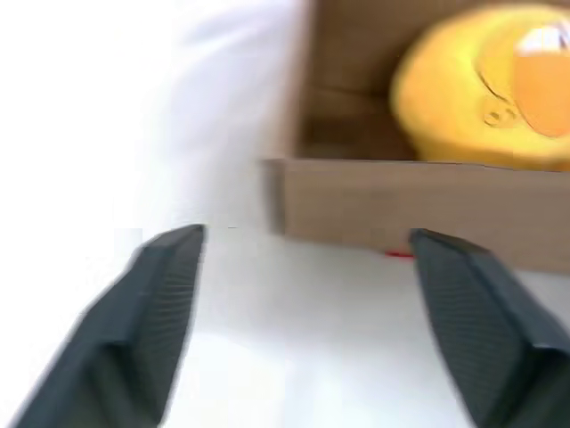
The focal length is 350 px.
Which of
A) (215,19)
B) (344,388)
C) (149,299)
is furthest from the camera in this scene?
(215,19)

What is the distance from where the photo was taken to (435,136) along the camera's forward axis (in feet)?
0.47

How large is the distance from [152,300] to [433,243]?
0.07 meters

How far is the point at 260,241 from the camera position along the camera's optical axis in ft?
0.49

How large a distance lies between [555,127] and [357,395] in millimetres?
120

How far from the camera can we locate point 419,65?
0.483 ft

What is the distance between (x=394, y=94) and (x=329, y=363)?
0.400ft

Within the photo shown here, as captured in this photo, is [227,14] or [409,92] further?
[227,14]

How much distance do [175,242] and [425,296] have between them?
6.7 centimetres

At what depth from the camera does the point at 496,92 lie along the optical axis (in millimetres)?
133

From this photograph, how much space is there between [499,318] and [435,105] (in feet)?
0.34

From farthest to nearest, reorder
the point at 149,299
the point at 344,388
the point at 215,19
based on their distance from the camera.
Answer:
the point at 215,19 → the point at 344,388 → the point at 149,299

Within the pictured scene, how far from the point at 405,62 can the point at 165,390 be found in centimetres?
16.1

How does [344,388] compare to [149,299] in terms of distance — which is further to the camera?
[344,388]

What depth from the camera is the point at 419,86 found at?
14.6 centimetres

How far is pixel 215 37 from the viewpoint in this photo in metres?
0.21

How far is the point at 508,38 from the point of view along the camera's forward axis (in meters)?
0.13

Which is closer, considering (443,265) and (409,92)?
(443,265)

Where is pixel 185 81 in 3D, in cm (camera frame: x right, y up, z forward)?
(-5.5, 7.5, 19.8)

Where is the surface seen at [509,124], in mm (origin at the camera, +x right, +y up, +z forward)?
(86, 34, 133)

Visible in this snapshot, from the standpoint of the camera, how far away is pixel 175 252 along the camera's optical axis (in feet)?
0.25

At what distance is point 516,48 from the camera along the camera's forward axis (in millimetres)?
132

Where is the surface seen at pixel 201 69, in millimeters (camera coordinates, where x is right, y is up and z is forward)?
(-47, 83, 201)
